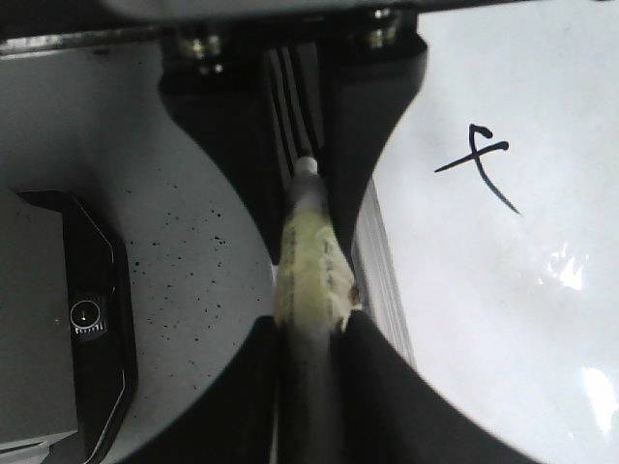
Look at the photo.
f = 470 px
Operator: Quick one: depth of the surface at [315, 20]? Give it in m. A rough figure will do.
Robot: Roughly 0.10 m.
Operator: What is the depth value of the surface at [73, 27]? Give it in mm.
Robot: Roughly 104 mm.
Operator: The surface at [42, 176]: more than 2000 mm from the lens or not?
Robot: No.
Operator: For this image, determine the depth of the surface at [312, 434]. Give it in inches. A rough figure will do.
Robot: Roughly 4 in.
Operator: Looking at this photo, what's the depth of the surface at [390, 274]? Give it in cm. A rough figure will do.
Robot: Roughly 28 cm.
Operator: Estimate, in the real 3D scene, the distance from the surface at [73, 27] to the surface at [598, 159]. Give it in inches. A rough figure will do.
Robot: Roughly 9 in.
